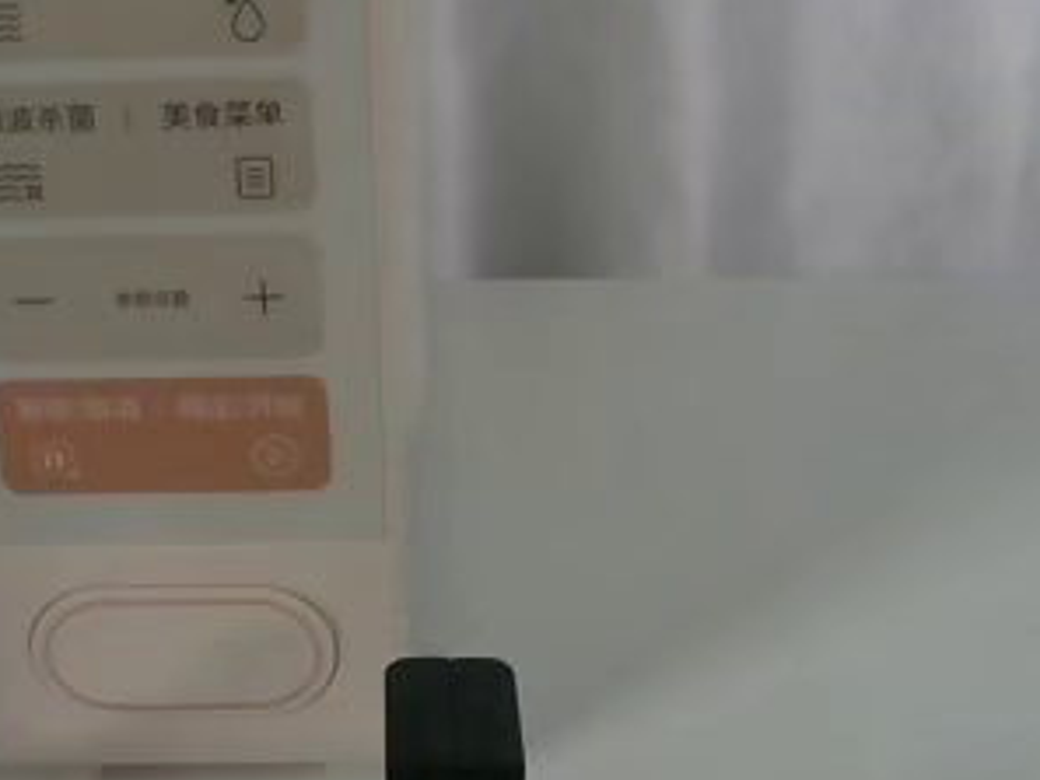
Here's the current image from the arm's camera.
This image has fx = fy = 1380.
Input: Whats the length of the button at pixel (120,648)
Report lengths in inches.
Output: 2 in, roughly.
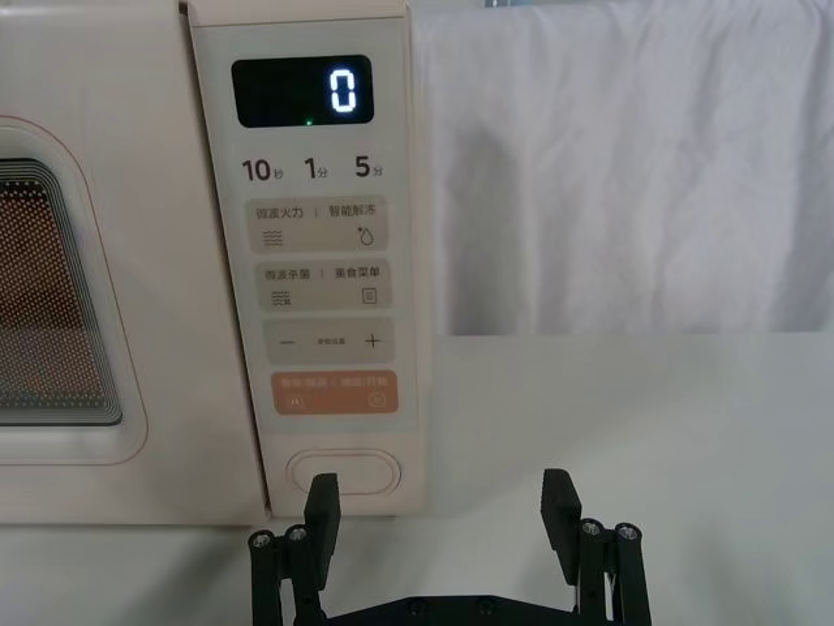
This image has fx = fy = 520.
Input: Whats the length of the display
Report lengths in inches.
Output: 2 in, roughly.
